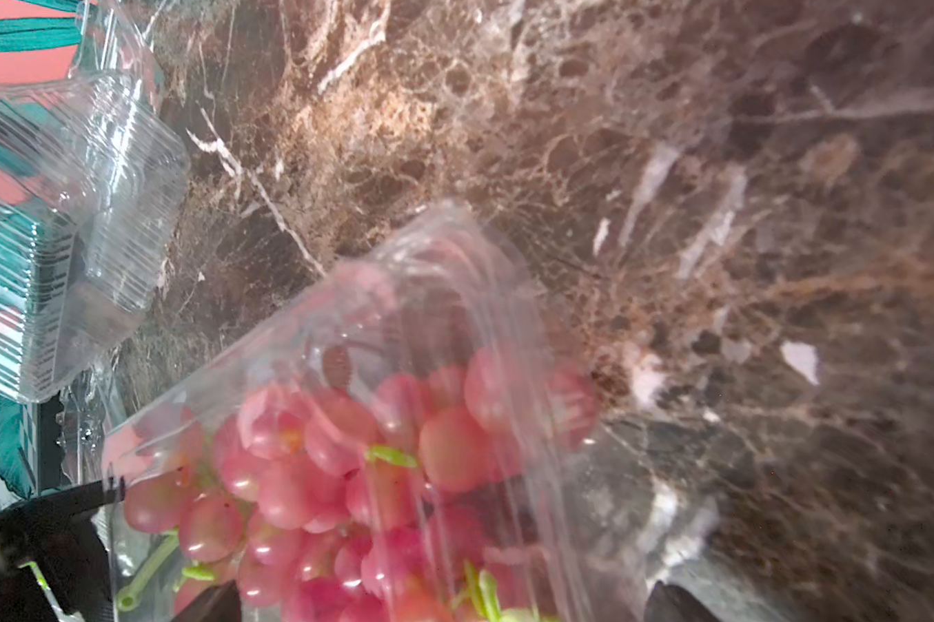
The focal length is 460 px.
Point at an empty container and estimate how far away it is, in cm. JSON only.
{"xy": [27, 225], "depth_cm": 21.3}
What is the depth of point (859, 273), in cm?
8.8
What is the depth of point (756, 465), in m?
0.100
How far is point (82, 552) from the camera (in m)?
0.189
